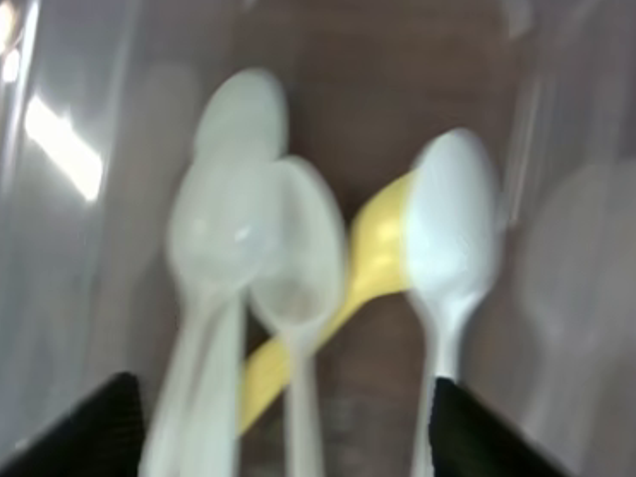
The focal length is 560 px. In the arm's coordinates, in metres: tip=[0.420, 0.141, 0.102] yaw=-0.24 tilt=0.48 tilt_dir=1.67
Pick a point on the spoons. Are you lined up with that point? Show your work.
Spoons: pixel (254, 234)
Going straight down, the gripper lands at: (335, 305)
Gap right in the image: about -0.028 m
Gap up in the image: about 0.024 m
Image right, in the arm's axes = (cos(yaw), sin(yaw)) = (cos(-0.24), sin(-0.24)) = (0.971, -0.238)
Image up, in the arm's axes = (-sin(yaw), cos(yaw)) = (0.238, 0.971)
Move = gap right * image right + gap up * image up = -0.028 * (0.971, -0.238) + 0.024 * (0.238, 0.971) = (-0.021, 0.030) m
Goal = tip + move = (0.420, 0.141) + (-0.021, 0.030) = (0.399, 0.171) m
Distance to move = sqrt((-0.021)^2 + 0.030^2) = 0.037 m
Lined up (within 0.02 m)? 0.037 >= 0.02, so no
